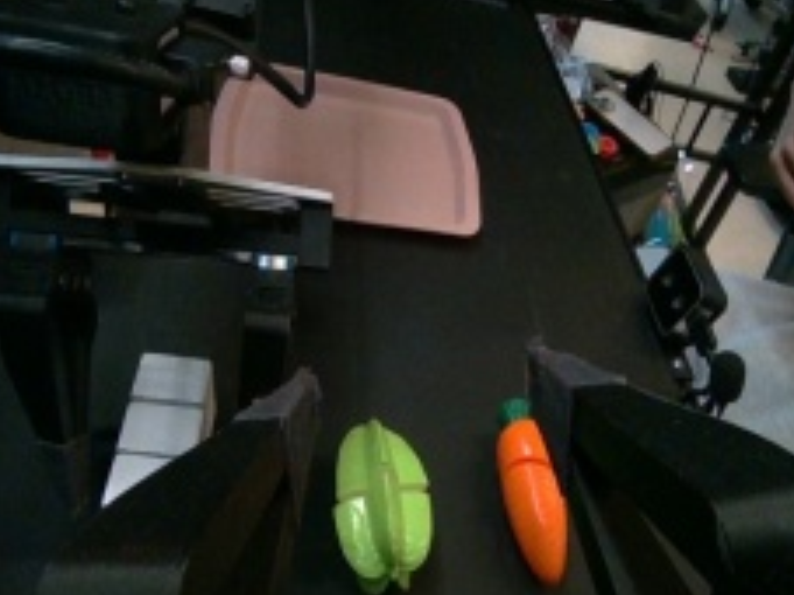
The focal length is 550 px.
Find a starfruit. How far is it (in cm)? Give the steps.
Position in the image: (383, 512)
Endpoints: (333, 514), (430, 497)
Size in pixels = sqrt((430 - 333)^2 + (514 - 497)^2) = 98 px
Real size: about 4.9 cm
Distance = focal length * real size / size in pixels = 550 * 4.9 / 98 = 27.5 cm
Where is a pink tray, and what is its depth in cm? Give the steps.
Position in the image: (386, 155)
Endpoints: (216, 123), (476, 175)
Size in pixels = sqrt((476 - 216)^2 + (175 - 123)^2) = 265 px
Real size: about 22.5 cm
Distance = focal length * real size / size in pixels = 550 * 22.5 / 265 = 46.7 cm
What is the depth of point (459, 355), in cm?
38.8
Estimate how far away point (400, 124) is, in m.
0.517
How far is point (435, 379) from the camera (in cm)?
37.3
